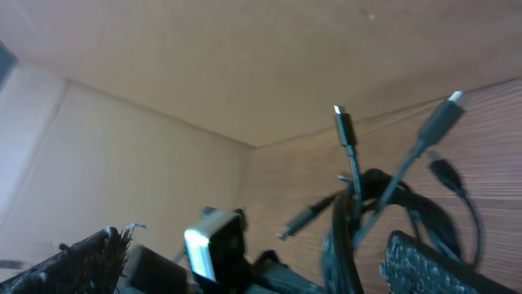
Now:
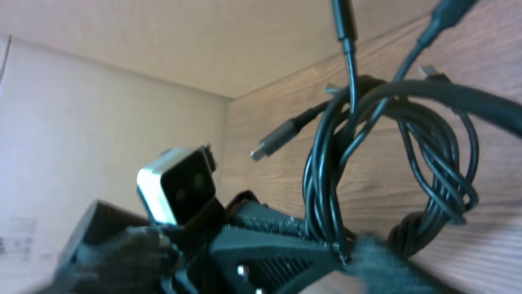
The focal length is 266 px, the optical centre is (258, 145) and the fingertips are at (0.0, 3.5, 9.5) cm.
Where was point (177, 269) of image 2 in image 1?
out of view
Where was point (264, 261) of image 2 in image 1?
out of view
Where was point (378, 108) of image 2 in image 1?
[383, 199]
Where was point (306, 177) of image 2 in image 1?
[323, 254]
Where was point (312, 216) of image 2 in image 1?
[329, 290]
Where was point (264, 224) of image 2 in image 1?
[289, 288]
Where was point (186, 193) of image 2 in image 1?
[224, 254]
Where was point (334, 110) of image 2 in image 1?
[344, 201]
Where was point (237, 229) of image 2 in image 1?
[265, 289]
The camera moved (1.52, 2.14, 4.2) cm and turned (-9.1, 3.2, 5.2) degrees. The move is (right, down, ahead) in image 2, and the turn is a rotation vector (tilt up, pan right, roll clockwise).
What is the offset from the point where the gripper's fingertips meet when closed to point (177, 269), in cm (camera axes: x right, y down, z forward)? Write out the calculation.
In image 1: out of view, so can't triangulate
Estimated depth ≈ 17.0 cm
Right of the camera = (x - centre x) · depth / focal length = (177 - 258) · 17.0 / 266 = -5.2 cm
Down from the camera = (y - centre y) · depth / focal length = (269 - 145) · 17.0 / 266 = 7.9 cm
From the fingertips = (right, down, depth) - fingertips = (-5.2, 7.9, 17.0) - (0.0, 3.5, 9.5) = (-5.2, 4.4, 7.5) cm
Between the fingers? no
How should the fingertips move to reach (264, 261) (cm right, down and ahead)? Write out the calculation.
In image 1: out of view, so can't triangulate
Estimated depth ≈ 16.5 cm
Right of the camera = (x - centre x) · depth / focal length = (264 - 258) · 16.5 / 266 = 0.4 cm
Down from the camera = (y - centre y) · depth / focal length = (261 - 145) · 16.5 / 266 = 7.2 cm
From the fingertips = (right, down, depth) - fingertips = (0.4, 7.2, 16.5) - (0.0, 3.5, 9.5) = (0.4, 3.7, 7.0) cm
Between the fingers? no
